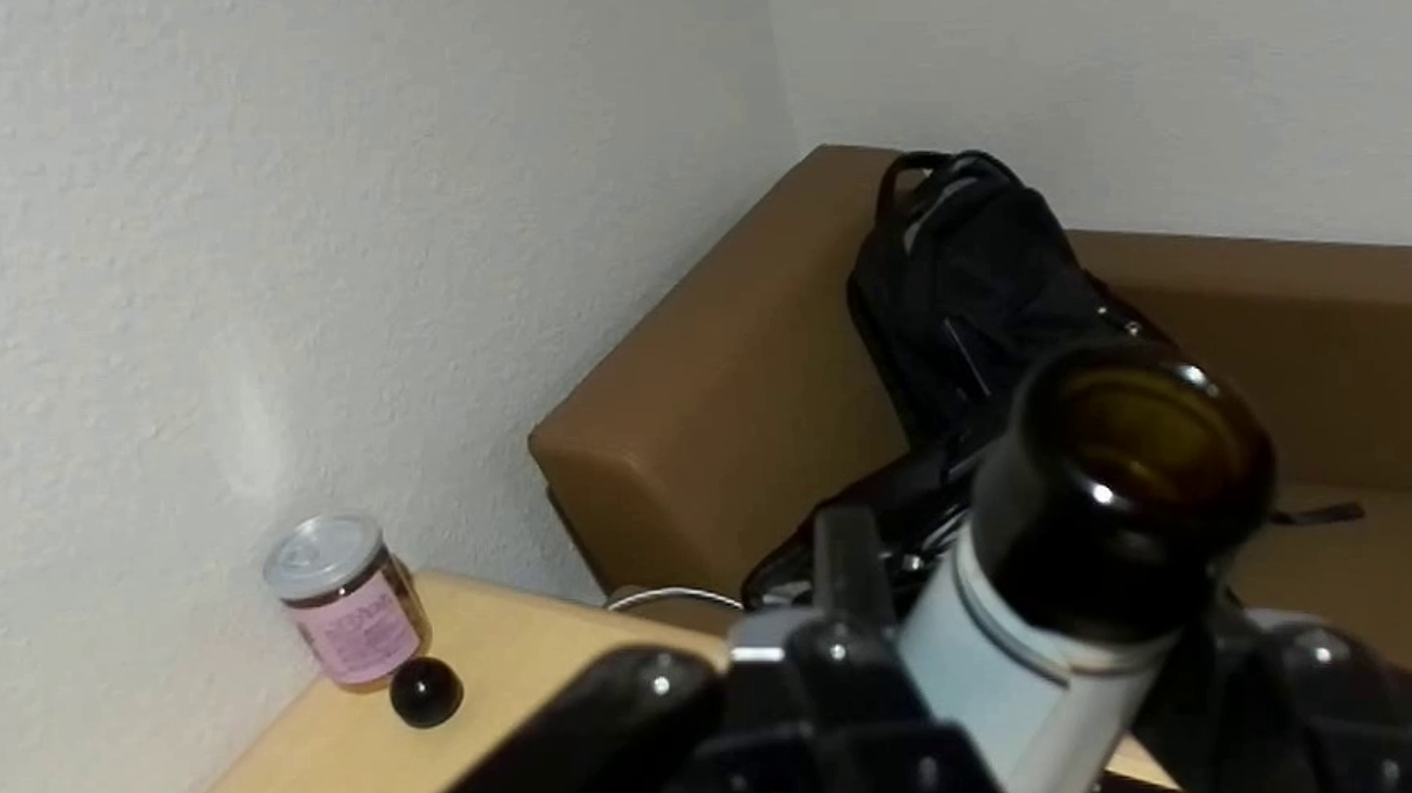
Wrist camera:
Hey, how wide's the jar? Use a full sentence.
The jar is approximately 8.3 cm in width.
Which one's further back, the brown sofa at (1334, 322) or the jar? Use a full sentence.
Between the brown sofa and the jar, the object deeper in the scene is the brown sofa.
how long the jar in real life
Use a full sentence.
A ruler laid along the jar would read about 13.0 cm.
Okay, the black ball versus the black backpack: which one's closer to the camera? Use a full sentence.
In this photo, of the black ball and the black backpack, the one closer to the camera is the black ball.
